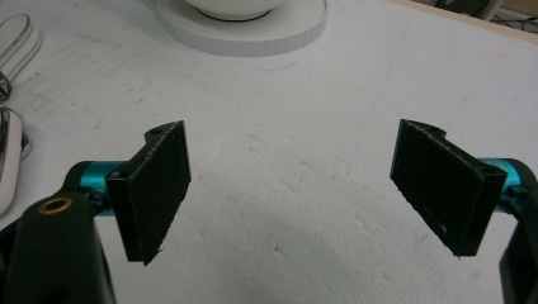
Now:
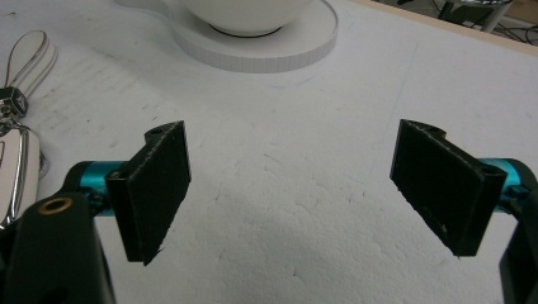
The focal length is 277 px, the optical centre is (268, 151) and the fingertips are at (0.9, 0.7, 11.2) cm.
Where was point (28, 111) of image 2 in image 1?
[12, 94]
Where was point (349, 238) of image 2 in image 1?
[331, 215]
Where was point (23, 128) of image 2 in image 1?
[5, 109]
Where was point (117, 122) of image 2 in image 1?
[102, 104]
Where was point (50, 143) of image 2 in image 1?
[33, 125]
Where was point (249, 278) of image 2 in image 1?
[230, 252]
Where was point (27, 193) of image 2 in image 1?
[7, 171]
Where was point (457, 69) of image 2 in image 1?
[446, 52]
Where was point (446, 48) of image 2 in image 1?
[436, 33]
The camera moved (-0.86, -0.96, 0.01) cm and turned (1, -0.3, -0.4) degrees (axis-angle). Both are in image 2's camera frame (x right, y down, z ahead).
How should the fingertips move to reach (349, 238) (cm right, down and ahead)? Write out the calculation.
Same point in image 1: (331, 215)
Lens distortion: small
With the camera's turn undone = (331, 215) rotated by (-1, 0.3, 0.4) degrees = (332, 221)
Parallax in x = 332 - 349 = -17 px
Pixels from centre = 332 - 268 = 64 px
Depth = (focal length * move right - pixels from centre * move ahead) / parallax = (277 * (-0.86) - 64 * 0.01) / (-17) = (-238.22 - 0.64) / (-17) = -238.86 / (-17) = 14.1 cm
Right of the camera = (x - centre x) * depth / focal length = (349 - 268) * 14.1 / 277 = 4.1 cm
Down from the camera = (y - centre y) * depth / focal length = (238 - 151) * 14.1 / 277 = 4.4 cm
From the fingertips = (right, down, depth) - fingertips = (4.1, 4.4, 14.1) - (0.9, 0.7, 11.2) = (3.2, 3.7, 2.9) cm
Is that point where the fingertips would close? no
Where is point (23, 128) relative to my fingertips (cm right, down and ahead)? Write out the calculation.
Same point in image 1: (5, 109)
Lens distortion: small
With the camera's turn undone = (5, 109) rotated by (-1, 0.3, 0.4) degrees = (9, 112)
Parallax in y = 112 - 128 = -16 px
Pixels from centre = 112 - 151 = -39 px
Depth = (focal length * move down - pixels from centre * move ahead) / parallax = (277 * (-0.96) - (-39) * 0.01) / (-16) = (-265.92 - (-0.39)) / (-16) = -265.53 / (-16) = 16.6 cm
Right of the camera ≈ -14.9 cm
Down from the camera ≈ -1.4 cm
From the fingertips = (right, down, depth) - fingertips = (-14.9, -1.4, 16.6) - (0.9, 0.7, 11.2) = (-15.8, -2.1, 5.4) cm
Is that point where the fingertips would close? no
